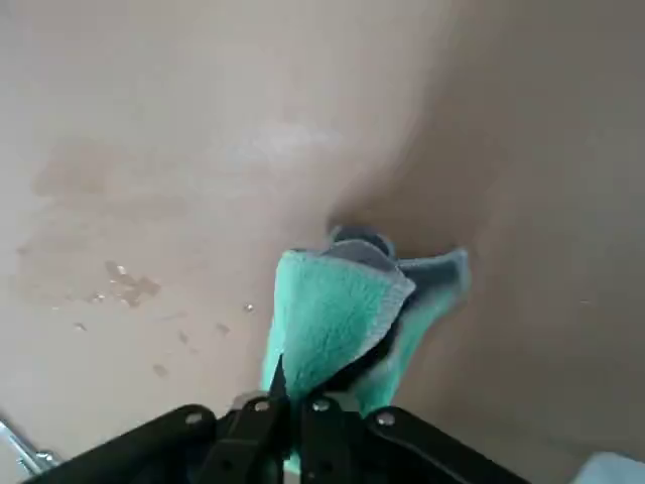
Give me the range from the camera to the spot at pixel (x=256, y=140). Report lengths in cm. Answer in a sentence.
In camera coordinates, the spot at pixel (x=256, y=140) has a depth of 24.3 centimeters.
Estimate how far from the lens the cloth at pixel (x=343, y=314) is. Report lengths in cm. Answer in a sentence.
The range from the camera to the cloth at pixel (x=343, y=314) is 14.9 centimeters.
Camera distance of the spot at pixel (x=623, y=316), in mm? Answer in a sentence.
The spot at pixel (x=623, y=316) has a depth from the camera of 236 millimeters.
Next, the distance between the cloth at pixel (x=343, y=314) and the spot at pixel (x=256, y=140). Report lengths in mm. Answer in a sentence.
The estimated distance from the spot at pixel (x=256, y=140) to the cloth at pixel (x=343, y=314) is 141 millimeters.
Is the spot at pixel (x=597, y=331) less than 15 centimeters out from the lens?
No.
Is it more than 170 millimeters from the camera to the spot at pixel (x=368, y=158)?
Yes.
